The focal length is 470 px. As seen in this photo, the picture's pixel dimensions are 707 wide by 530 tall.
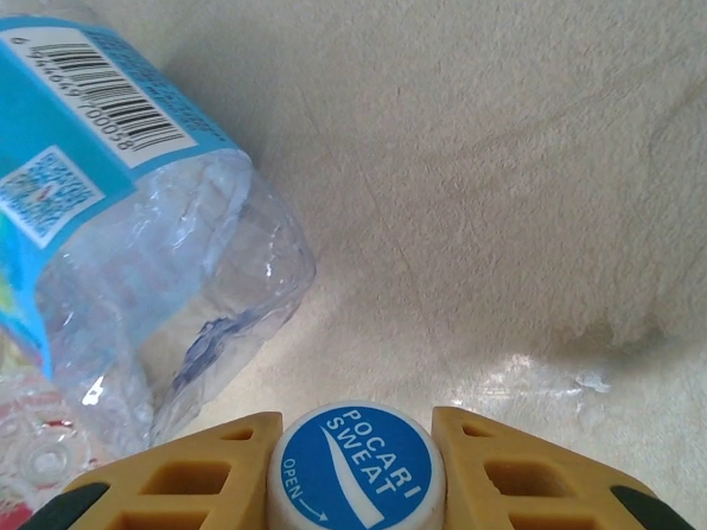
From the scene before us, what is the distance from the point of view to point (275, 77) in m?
0.098

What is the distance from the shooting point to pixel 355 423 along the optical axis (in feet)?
0.262

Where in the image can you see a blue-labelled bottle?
(122, 219)

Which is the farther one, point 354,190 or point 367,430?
point 354,190

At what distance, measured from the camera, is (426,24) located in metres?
0.081

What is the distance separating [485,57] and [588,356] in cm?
6.1

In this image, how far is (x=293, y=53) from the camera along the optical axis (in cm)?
9.4

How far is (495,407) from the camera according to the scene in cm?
10.9

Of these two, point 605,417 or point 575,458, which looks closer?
point 575,458

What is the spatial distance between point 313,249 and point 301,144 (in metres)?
0.025

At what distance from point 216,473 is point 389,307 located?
5.5cm

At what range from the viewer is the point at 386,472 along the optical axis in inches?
2.81

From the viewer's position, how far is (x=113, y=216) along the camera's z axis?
0.257 ft

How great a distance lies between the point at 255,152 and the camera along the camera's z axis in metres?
0.107

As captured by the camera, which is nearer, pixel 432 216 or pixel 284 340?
pixel 432 216

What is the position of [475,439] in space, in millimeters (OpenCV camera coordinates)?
(20, 29, 77)

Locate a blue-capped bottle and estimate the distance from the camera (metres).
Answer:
(356, 471), 0.072 metres

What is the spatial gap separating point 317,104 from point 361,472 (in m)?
0.070

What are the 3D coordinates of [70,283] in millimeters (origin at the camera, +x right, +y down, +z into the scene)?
(-47, 3, 77)
